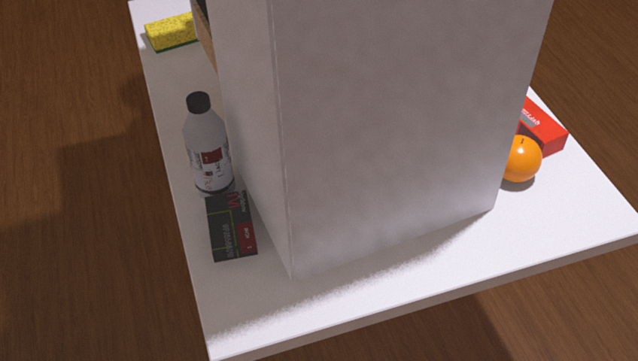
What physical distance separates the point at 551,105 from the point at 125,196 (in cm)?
127.3

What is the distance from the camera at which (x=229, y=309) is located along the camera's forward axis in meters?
0.801

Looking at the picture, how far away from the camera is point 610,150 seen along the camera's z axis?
5.967ft

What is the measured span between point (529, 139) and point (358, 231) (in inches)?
11.55

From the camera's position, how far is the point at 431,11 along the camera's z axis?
597 millimetres

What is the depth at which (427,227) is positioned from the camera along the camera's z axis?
2.836ft

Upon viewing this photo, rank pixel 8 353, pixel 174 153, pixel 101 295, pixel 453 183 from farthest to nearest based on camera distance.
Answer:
1. pixel 101 295
2. pixel 8 353
3. pixel 174 153
4. pixel 453 183

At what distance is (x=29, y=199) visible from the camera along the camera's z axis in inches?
68.33

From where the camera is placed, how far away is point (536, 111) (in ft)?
3.210

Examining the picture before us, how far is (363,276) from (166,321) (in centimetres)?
79.4

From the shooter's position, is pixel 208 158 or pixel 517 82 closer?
pixel 517 82

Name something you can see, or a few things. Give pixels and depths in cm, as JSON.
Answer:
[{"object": "sponge", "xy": [171, 32], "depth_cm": 115.1}]

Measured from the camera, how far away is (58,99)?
6.590 feet

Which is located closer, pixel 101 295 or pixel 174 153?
pixel 174 153

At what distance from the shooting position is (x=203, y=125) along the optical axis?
0.823 m

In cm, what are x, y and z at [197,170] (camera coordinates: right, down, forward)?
(-16.5, -1.4, 87.5)

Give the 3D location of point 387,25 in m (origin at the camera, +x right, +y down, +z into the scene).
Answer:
(0.063, -0.141, 0.587)

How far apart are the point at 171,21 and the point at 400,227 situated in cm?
61.5
